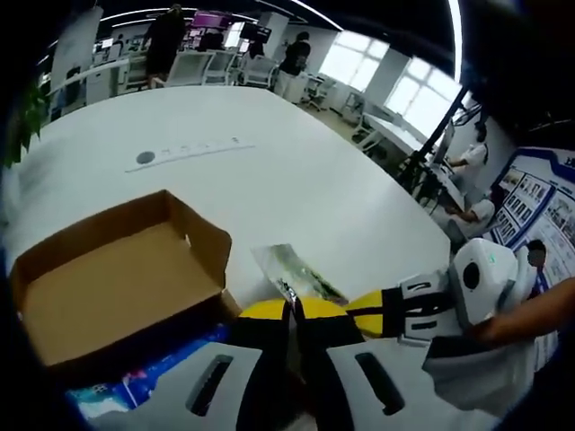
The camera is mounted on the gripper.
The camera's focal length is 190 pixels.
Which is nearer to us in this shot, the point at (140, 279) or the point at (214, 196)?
the point at (140, 279)
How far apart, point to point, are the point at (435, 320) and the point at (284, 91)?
3630 mm
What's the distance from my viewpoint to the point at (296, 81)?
3080 mm
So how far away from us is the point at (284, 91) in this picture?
2905 mm
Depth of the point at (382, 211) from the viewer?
433 mm
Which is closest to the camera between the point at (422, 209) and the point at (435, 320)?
the point at (435, 320)
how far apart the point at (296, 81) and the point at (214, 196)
3812 mm
